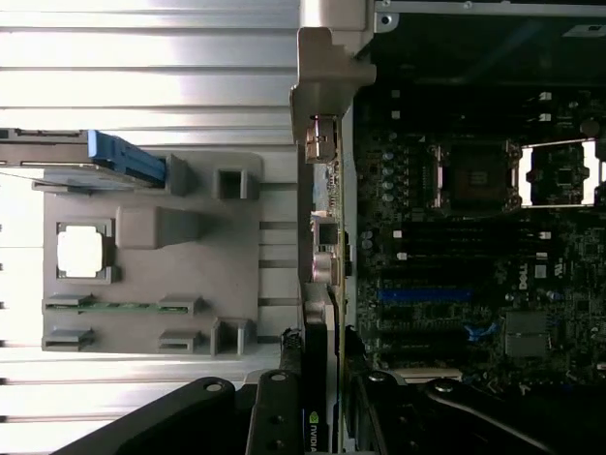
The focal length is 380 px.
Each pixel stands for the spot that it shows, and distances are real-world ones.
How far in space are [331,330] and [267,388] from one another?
3.9 centimetres

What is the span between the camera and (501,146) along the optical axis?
0.38m

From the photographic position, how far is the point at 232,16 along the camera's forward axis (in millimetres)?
391

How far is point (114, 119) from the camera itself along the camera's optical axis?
39.2cm

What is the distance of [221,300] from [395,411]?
326mm

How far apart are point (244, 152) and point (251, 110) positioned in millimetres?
44

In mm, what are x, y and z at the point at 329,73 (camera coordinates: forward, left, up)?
(121, -8, 49)

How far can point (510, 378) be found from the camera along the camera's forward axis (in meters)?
0.39

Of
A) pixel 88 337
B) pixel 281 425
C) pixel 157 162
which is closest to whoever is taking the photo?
pixel 281 425

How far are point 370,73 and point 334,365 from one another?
99mm

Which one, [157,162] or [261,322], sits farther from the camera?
[261,322]

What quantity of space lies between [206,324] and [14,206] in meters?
0.23

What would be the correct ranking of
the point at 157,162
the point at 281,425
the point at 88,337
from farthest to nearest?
the point at 88,337 → the point at 157,162 → the point at 281,425

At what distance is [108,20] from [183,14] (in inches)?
3.02

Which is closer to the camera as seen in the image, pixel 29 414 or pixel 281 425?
pixel 281 425

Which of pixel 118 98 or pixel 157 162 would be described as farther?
pixel 118 98

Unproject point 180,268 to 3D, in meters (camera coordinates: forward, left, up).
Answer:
(0.391, 0.126, -0.042)

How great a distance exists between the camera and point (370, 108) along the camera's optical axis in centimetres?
37.8

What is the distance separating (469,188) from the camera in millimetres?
382

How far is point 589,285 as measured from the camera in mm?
389

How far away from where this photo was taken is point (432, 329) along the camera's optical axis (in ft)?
1.26

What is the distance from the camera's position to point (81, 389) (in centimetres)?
39.5

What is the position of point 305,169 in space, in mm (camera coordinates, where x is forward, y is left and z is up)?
(381, -2, 57)
